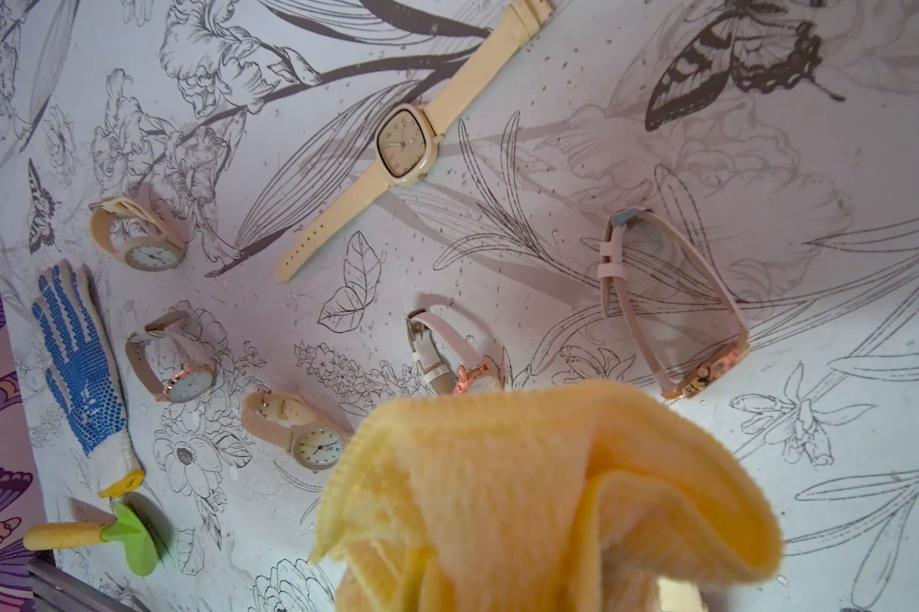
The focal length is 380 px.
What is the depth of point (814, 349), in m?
0.150
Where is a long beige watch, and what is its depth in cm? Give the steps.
Pixel: (287, 431)
Endpoints: (281, 447), (307, 404)
Apparent size = √((307 − 281)² + (447 − 404)²) = 50 px
Real size ≈ 3.1 cm
Distance = focal length × real size / apparent size = 380 × 3.1 / 50 = 23.6 cm
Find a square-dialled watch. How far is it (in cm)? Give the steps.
Pixel: (193, 379)
Endpoints: (150, 322), (190, 400)
Apparent size = √((190 − 150)² + (400 − 322)²) = 88 px
Real size ≈ 6.9 cm
Distance = focal length × real size / apparent size = 380 × 6.9 / 88 = 29.8 cm
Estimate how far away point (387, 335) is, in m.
0.231
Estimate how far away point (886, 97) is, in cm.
13.3
